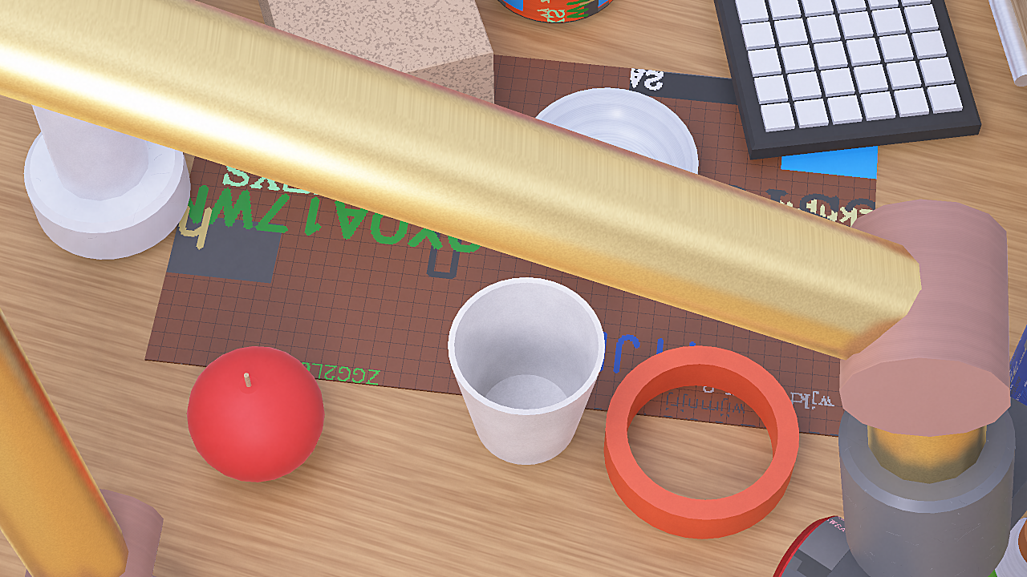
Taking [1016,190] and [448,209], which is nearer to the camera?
[448,209]

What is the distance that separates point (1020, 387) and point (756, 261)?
1.264 ft

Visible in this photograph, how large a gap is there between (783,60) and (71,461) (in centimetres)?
52.4

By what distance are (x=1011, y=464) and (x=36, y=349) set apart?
0.559m

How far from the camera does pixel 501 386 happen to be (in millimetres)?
1044

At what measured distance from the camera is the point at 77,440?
3.394ft

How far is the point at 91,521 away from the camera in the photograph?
0.806 metres

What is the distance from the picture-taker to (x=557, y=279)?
42.56 inches

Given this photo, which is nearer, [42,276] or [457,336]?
[457,336]

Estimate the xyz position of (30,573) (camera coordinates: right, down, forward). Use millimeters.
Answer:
(-202, 119, 840)

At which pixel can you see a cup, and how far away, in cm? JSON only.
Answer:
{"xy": [525, 365], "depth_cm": 104.1}

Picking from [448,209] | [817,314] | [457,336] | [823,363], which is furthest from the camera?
[823,363]

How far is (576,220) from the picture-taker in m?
0.581

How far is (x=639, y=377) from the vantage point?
1.024m

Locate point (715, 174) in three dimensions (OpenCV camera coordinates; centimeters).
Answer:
(11.2, -6.4, 111.5)

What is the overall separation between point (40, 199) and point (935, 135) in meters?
0.492

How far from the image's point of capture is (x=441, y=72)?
1.064 metres

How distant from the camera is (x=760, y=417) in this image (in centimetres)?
103.8
